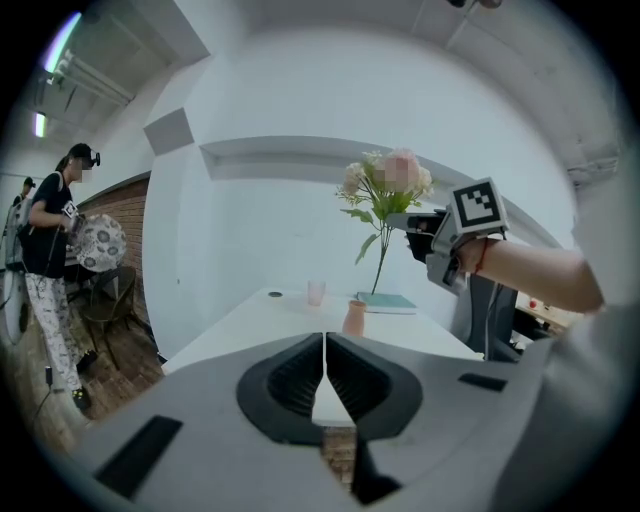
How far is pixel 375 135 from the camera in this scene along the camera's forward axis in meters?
0.551

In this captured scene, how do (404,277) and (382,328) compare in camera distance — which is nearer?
(382,328)

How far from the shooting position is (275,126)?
22.07 inches

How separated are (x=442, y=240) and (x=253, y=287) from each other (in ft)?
2.793

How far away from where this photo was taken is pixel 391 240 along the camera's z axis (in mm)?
749

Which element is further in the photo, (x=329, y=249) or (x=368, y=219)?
(x=329, y=249)

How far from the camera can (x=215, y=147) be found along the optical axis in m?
0.620

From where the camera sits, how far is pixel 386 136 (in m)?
0.549

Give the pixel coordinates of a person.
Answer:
[56,231]

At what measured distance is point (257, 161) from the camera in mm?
735

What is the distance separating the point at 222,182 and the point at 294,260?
64.0 centimetres

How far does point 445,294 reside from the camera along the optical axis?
763mm

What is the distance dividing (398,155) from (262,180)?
28.86 inches

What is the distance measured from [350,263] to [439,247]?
60.1cm

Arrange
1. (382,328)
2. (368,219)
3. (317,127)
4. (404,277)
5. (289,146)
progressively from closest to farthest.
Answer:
(368,219), (382,328), (317,127), (289,146), (404,277)

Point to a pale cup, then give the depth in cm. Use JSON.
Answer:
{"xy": [316, 293], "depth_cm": 62.3}

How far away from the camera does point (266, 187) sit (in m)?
0.747

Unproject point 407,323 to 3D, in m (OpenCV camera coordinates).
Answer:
(0.338, 0.267, 0.514)

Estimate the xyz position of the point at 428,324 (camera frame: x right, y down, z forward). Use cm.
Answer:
(43.7, 28.2, 50.6)
